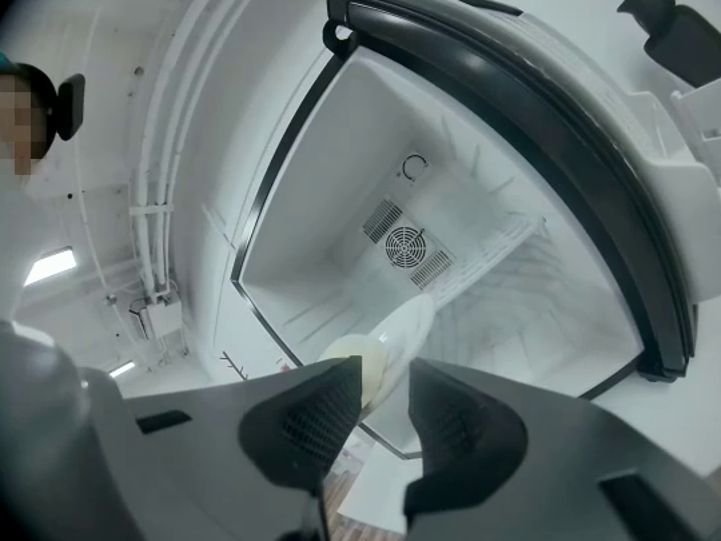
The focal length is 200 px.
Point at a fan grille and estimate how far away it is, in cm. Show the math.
Pixel: (406, 243)
Endpoints: (406, 226), (406, 267)
Apparent size = 267 - 226 = 41 px
Physical size ≈ 8.2 cm
Depth = focal length · physical size / apparent size = 200 · 8.2 / 41 = 40.0 cm
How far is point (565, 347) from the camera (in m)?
0.20
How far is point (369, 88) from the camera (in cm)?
18.5
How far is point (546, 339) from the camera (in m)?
0.24
